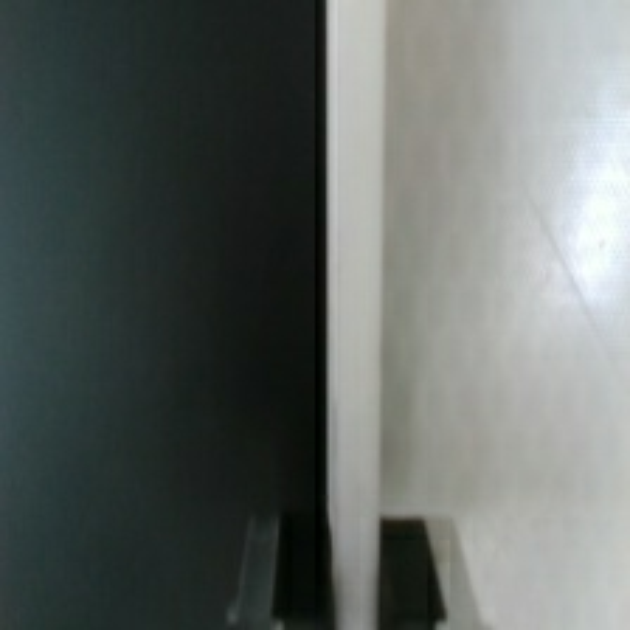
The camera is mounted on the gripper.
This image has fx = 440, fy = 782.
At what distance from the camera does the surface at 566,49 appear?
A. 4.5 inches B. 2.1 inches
A
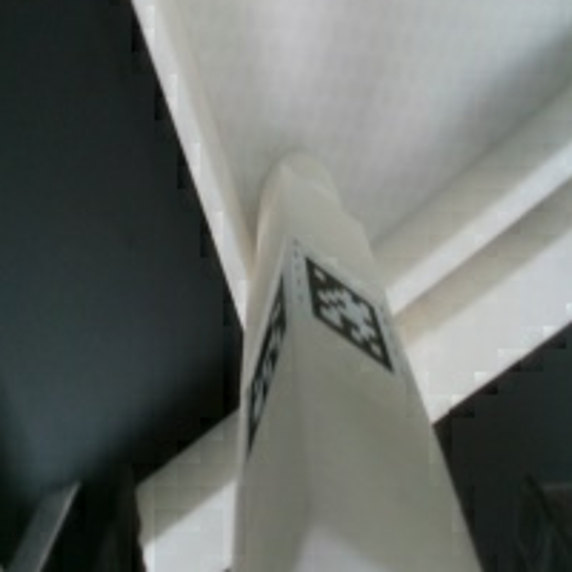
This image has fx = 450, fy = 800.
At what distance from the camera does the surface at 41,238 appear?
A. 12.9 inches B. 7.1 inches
B
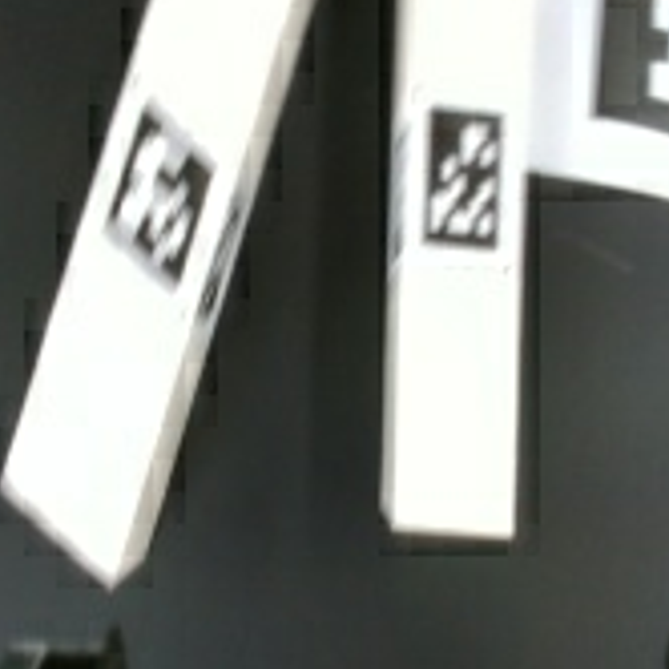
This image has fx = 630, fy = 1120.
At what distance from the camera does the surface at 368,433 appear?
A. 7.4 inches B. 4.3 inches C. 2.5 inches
A
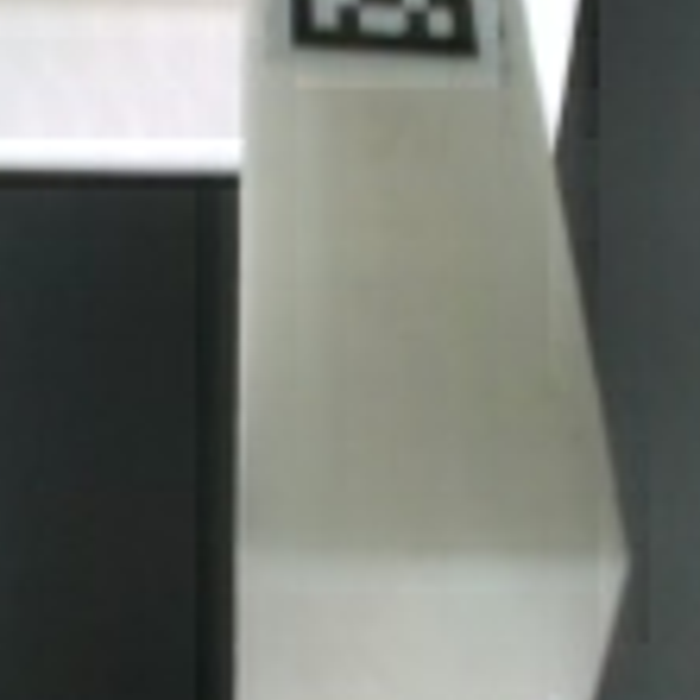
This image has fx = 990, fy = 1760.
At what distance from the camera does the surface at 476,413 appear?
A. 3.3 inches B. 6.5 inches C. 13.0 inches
A
